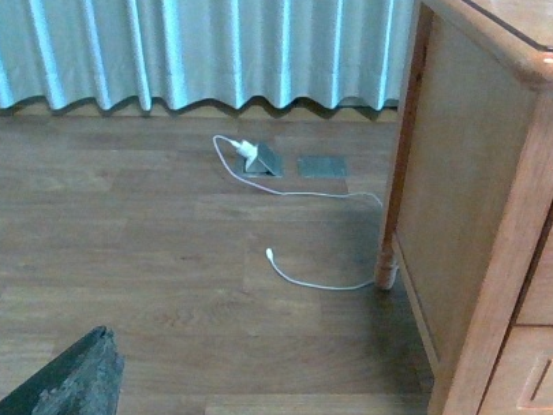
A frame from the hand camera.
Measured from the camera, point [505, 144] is 423 mm away.
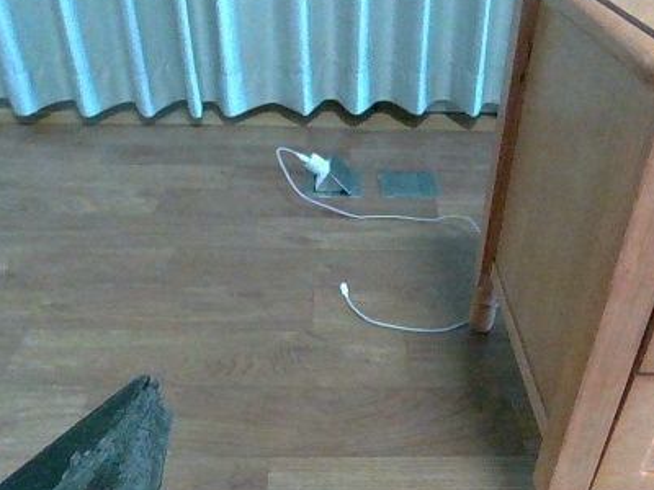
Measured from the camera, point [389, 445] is 776 mm away.
